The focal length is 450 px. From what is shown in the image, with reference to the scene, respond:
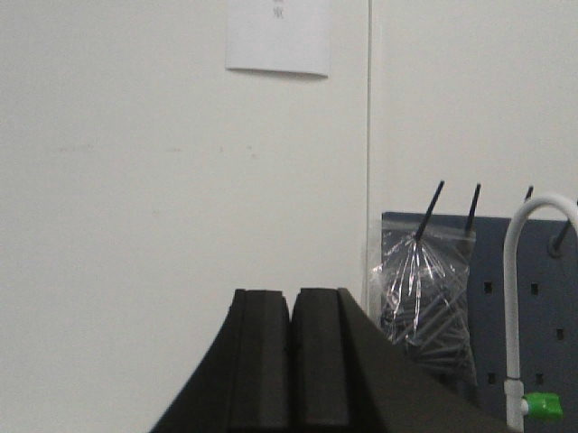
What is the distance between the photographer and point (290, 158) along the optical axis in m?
0.85

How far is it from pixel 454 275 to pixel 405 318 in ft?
0.41

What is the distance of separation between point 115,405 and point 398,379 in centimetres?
81.4

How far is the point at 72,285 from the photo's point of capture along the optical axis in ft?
2.55

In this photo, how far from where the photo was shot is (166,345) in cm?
78.3

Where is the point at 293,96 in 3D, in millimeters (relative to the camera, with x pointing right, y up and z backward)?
(13, 206, -869)

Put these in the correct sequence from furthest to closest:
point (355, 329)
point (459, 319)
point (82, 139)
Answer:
point (82, 139) > point (459, 319) > point (355, 329)

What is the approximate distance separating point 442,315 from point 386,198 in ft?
0.77

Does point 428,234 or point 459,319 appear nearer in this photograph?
point 459,319

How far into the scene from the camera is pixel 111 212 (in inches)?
31.56

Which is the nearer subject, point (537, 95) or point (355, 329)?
point (355, 329)

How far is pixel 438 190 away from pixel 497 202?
184 millimetres

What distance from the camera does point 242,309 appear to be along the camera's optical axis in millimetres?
100

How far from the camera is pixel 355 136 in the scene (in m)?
0.87

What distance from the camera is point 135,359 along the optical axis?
77.4 cm

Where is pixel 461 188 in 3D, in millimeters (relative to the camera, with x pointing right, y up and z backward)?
(341, 29, -881)

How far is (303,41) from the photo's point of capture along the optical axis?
2.888 feet

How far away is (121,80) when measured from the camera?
834mm

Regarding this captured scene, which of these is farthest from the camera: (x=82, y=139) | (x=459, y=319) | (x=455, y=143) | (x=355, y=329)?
(x=455, y=143)

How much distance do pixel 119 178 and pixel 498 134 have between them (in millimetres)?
742

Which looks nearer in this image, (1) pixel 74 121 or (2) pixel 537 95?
(1) pixel 74 121

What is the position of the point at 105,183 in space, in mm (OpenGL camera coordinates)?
(-328, 34, -807)

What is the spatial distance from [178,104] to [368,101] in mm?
369
